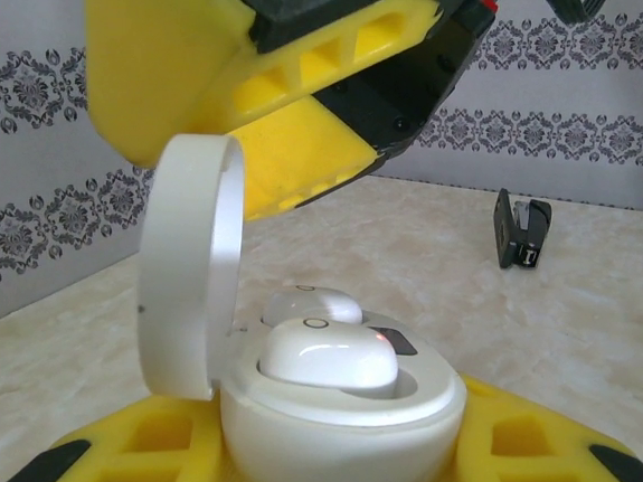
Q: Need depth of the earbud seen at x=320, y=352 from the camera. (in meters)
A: Approx. 0.062 meters
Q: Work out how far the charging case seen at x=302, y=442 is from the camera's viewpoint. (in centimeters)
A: Approx. 5.4 centimeters
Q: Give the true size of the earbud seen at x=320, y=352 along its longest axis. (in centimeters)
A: Approx. 2.0 centimeters
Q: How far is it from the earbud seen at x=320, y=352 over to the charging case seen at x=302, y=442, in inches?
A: Approx. 0.5 inches
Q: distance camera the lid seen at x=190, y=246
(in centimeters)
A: Approx. 5.0 centimeters
